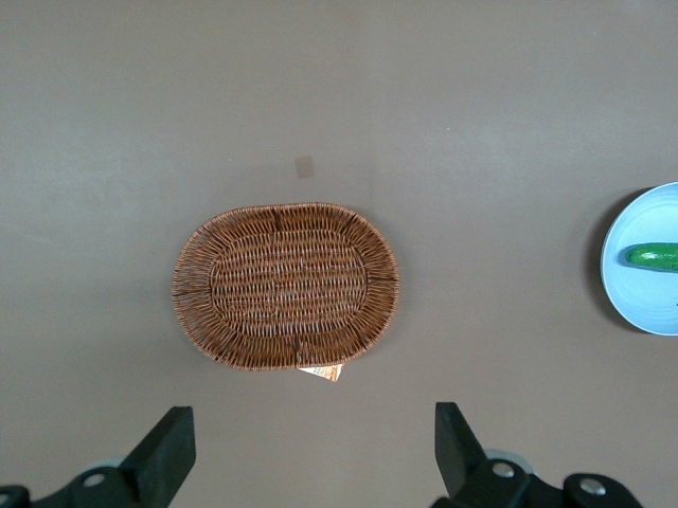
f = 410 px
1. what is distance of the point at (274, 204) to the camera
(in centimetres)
Estimated at 56.3 centimetres.
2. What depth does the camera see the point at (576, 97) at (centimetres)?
I'd say 56.5 centimetres.
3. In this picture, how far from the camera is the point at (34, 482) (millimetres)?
It's 629 millimetres away.
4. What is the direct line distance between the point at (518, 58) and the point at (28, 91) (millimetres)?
Just about 660 millimetres.
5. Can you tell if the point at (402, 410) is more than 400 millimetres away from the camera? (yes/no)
Yes.
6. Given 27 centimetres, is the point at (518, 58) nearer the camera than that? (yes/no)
No.
